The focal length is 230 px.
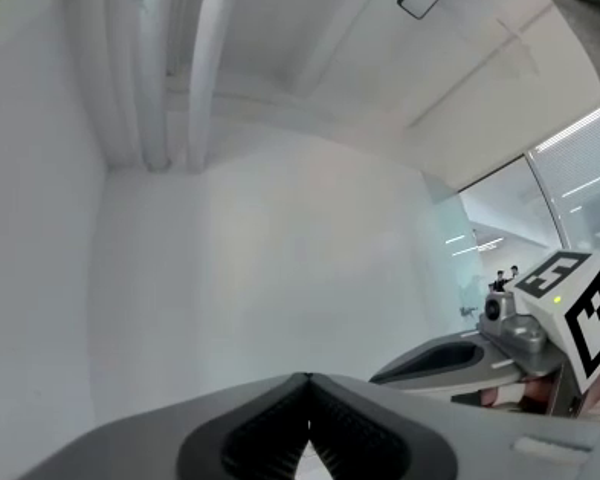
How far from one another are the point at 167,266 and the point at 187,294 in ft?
0.522

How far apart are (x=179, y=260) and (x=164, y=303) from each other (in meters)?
0.209

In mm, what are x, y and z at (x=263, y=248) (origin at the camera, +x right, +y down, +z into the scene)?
(-190, 43, 1190)

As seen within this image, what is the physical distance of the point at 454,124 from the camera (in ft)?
5.594

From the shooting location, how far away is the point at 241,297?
3.509 feet

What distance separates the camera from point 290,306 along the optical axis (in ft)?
3.751

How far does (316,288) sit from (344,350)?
1.262 ft

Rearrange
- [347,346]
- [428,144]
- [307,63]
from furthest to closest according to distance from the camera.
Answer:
[428,144], [307,63], [347,346]

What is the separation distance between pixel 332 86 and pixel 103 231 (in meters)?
1.781

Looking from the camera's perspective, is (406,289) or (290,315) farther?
(406,289)

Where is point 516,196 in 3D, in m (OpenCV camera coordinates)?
(2.754, -0.627, 2.286)

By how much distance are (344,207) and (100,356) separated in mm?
1545

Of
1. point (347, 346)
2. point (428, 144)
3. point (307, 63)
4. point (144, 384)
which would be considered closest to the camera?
point (144, 384)

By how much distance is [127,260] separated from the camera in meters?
0.924

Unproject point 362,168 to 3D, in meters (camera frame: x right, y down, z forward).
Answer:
(0.468, -0.542, 1.688)

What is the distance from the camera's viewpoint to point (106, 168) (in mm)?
987

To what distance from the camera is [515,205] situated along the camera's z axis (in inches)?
95.59

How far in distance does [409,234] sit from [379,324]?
762mm

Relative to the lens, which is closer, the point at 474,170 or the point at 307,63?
the point at 307,63

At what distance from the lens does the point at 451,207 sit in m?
2.076

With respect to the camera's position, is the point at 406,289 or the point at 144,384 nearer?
the point at 144,384

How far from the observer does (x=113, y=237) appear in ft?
3.040

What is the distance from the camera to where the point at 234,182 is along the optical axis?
1.250 metres
